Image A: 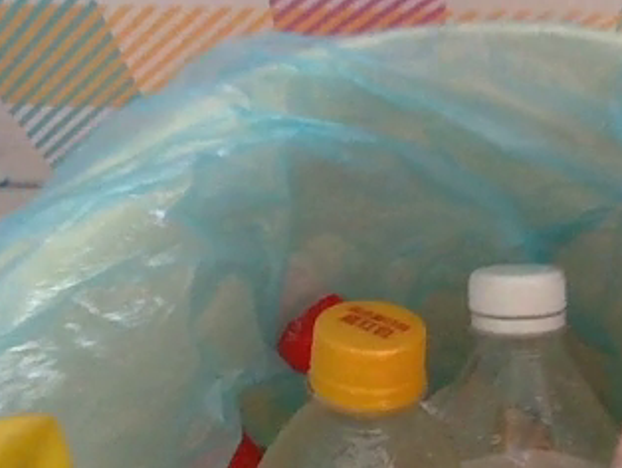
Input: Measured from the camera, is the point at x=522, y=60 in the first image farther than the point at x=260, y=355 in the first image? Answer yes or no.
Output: No.
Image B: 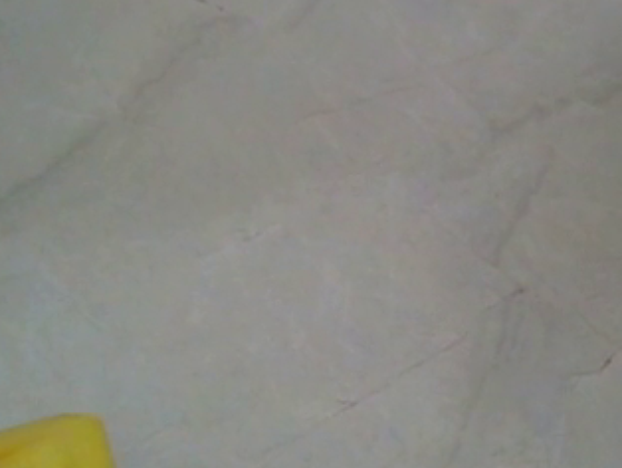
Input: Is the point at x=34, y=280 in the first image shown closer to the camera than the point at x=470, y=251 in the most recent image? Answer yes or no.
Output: Yes.
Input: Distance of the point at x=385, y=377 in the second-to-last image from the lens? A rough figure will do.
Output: Roughly 21 cm.
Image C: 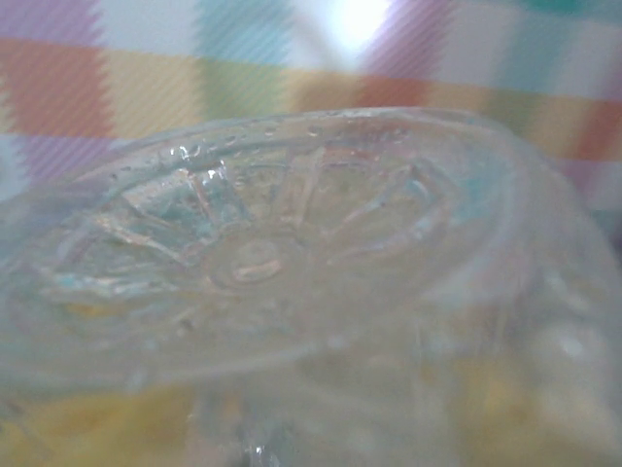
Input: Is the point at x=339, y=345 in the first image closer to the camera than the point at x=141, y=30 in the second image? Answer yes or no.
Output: Yes.
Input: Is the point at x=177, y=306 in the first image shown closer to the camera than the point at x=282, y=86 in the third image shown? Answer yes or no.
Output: Yes.
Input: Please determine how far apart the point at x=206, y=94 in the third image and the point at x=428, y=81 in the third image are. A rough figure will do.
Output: Roughly 26 cm.
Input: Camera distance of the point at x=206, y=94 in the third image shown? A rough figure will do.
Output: Roughly 40 cm.
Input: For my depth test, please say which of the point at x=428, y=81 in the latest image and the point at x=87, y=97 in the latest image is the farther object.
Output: The point at x=428, y=81 in the latest image.
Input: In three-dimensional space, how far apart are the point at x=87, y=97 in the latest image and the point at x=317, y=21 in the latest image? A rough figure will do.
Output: Roughly 24 cm.
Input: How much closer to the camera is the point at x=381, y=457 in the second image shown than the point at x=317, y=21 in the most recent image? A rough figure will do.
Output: 7 cm.
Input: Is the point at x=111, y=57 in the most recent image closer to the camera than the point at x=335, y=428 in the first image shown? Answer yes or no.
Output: No.
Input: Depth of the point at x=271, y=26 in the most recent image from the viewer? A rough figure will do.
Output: Roughly 38 cm.
